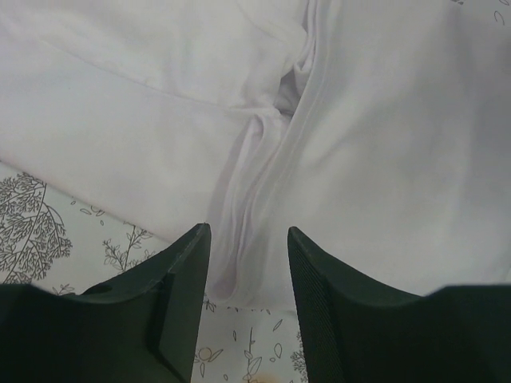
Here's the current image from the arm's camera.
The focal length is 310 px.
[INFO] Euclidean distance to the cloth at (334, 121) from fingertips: 8.7 cm
